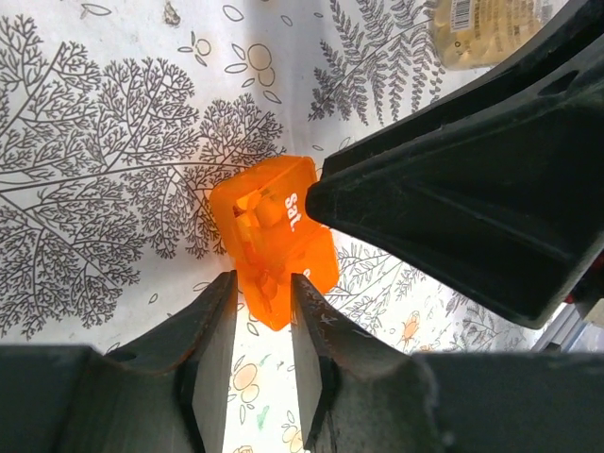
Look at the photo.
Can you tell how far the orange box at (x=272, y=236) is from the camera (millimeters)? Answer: 141 mm
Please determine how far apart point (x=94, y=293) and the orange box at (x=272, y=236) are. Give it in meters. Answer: 0.061 m
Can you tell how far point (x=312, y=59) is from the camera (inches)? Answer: 6.8 in
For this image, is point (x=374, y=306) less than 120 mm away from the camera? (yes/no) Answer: no
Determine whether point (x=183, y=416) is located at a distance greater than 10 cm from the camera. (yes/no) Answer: no
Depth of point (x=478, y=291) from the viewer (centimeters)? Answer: 12.7 cm
